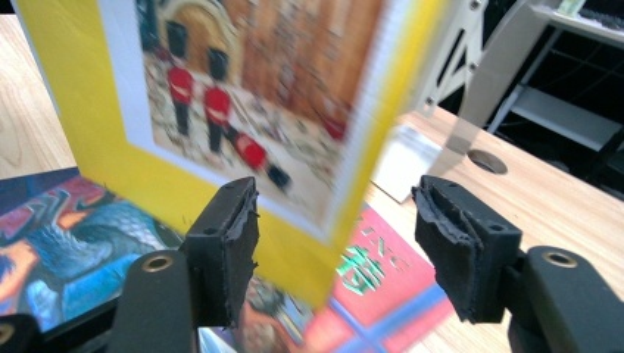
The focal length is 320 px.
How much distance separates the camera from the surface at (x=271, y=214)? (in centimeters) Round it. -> 13 centimeters.
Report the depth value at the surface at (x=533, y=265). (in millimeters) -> 62 millimeters.
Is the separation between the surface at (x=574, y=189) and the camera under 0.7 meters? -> Yes.
